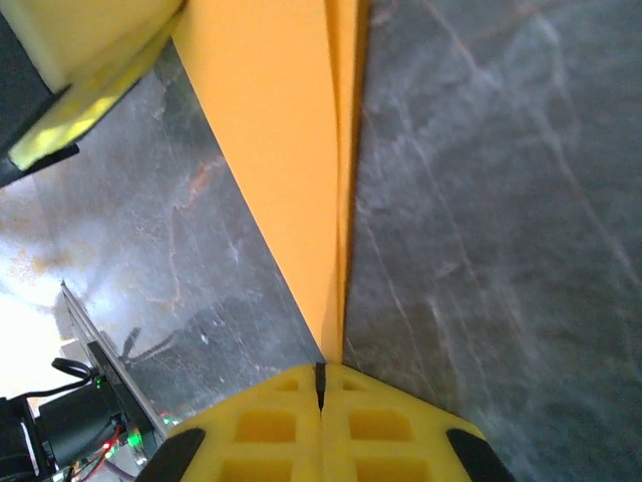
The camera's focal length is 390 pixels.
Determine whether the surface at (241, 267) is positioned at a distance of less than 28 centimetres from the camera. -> yes
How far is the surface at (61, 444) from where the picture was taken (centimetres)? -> I'd say 34.3 centimetres.
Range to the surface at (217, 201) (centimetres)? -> It's about 11.6 centimetres away.
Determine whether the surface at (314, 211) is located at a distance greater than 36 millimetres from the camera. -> yes
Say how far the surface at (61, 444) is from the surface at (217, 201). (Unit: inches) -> roughly 14.2 inches
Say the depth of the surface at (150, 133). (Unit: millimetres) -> Roughly 142 millimetres.
